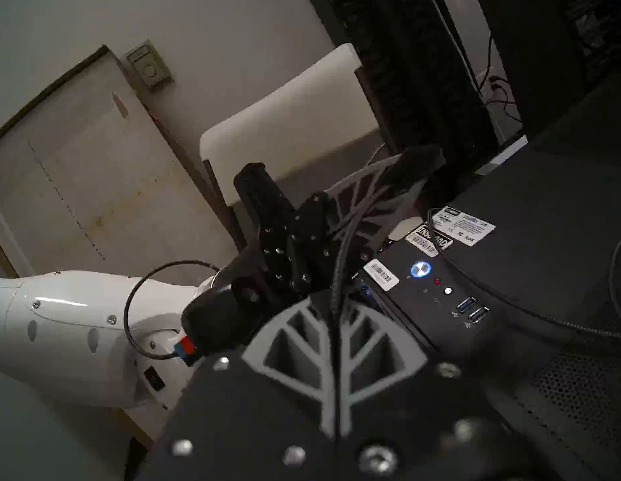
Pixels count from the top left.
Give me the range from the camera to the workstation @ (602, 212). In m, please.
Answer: 0.204 metres
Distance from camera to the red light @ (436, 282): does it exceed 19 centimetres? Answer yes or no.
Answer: yes
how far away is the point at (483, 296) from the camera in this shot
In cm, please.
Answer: 21.8 centimetres
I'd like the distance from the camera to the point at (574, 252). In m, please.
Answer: 0.197 metres
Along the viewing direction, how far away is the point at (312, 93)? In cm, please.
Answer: 72.1 centimetres
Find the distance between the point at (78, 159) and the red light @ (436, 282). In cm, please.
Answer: 96.7 centimetres
